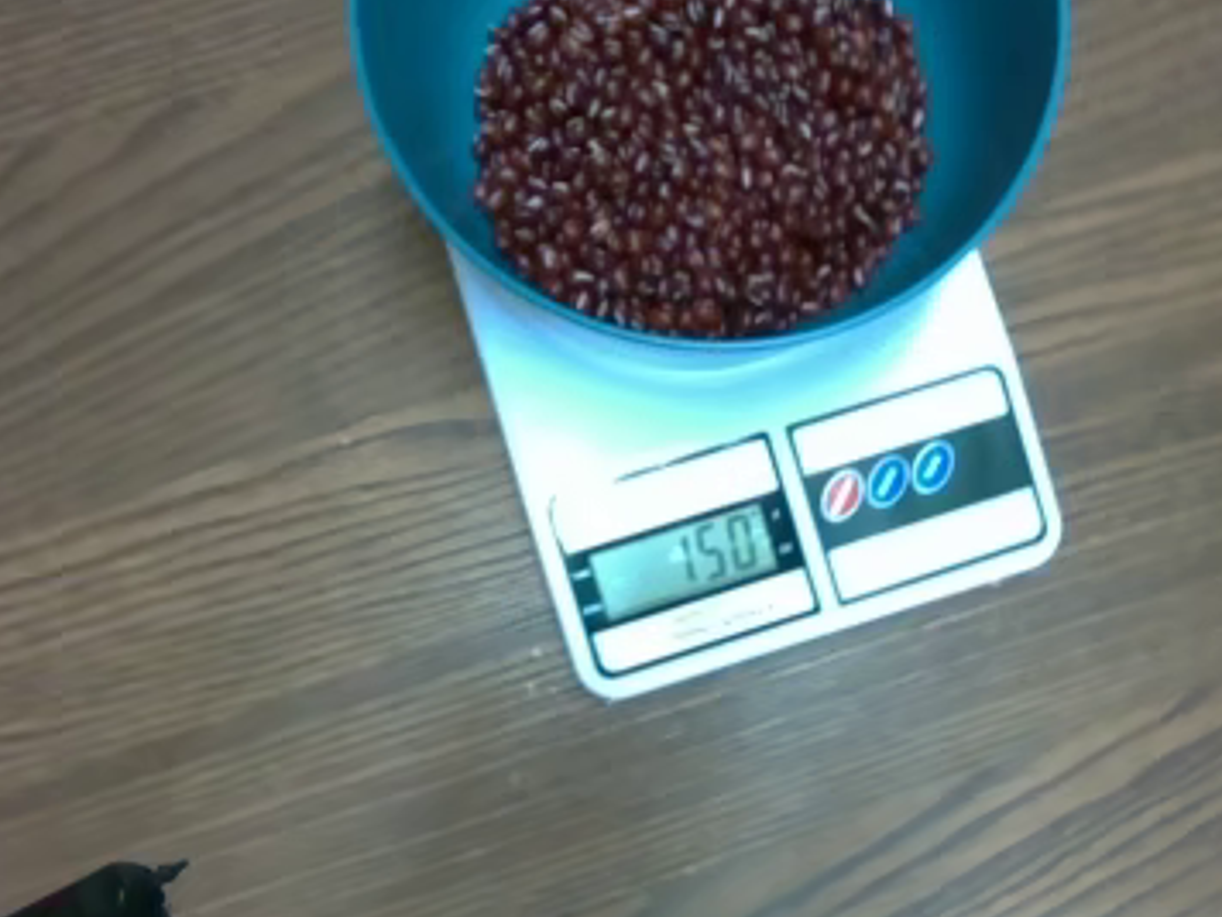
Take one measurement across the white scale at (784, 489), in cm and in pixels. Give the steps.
True span: about 15.3 cm
Opposite edges: (520, 484), (1008, 342)
Apparent span = sqrt((1008 - 520)^2 + (484 - 342)^2) = 508 px
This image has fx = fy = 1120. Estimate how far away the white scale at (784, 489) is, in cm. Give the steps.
Distance = focal length * true span / apparent span = 1120 * 15.3 / 508 = 33.7 cm
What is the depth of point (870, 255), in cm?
30.8
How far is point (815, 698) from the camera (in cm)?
34.6
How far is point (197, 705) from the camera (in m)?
0.335
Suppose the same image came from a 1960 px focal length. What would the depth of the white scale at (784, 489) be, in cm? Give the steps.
Distance = focal length * true span / apparent span = 1960 * 15.3 / 508 = 59.0 cm
